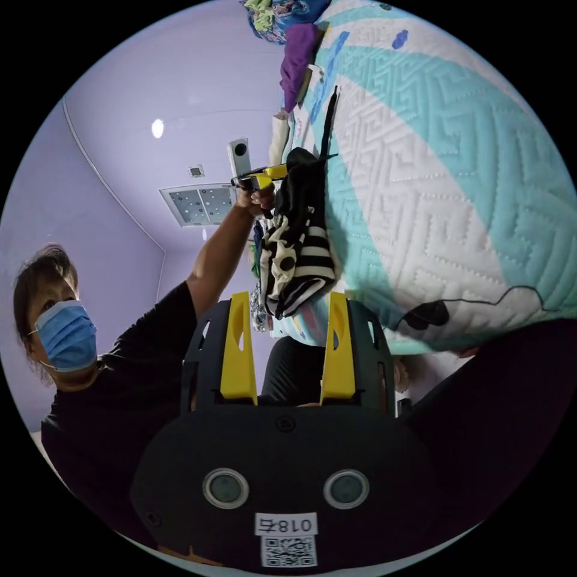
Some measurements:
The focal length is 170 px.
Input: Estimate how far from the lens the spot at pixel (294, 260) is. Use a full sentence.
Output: In this image, the depth of the spot at pixel (294, 260) is roughly 6 in.
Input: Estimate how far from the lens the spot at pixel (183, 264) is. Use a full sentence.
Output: In this image, the depth of the spot at pixel (183, 264) is roughly 107 in.
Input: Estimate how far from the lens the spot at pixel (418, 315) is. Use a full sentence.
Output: In this image, the depth of the spot at pixel (418, 315) is roughly 3 in.
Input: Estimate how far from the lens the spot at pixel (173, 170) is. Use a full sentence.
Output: In this image, the depth of the spot at pixel (173, 170) is roughly 46 in.
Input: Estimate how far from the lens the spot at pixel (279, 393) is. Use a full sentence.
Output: In this image, the depth of the spot at pixel (279, 393) is roughly 16 in.
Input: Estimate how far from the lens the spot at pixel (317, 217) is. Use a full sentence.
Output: In this image, the depth of the spot at pixel (317, 217) is roughly 7 in.
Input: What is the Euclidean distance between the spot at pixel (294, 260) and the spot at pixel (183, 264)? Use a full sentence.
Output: As the crow flies, the spot at pixel (294, 260) to the spot at pixel (183, 264) is 128 in.
